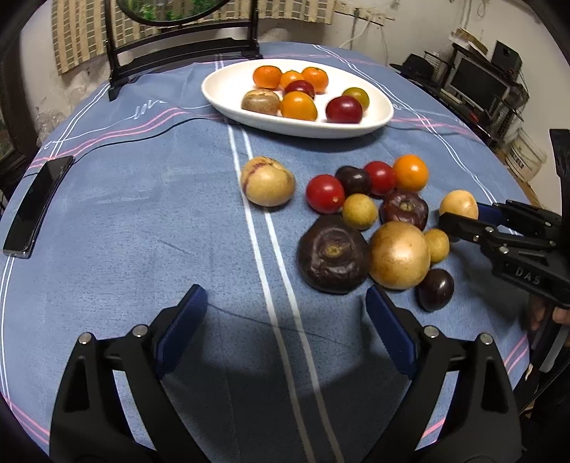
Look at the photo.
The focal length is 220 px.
Prompt: need width of the dark fruit @ (333,253)
Answer in centimeters.
Response: 4

Prompt: Which has the larger distance to the camera, the white plate @ (226,86) or the dark fruit @ (333,253)?
Response: white plate

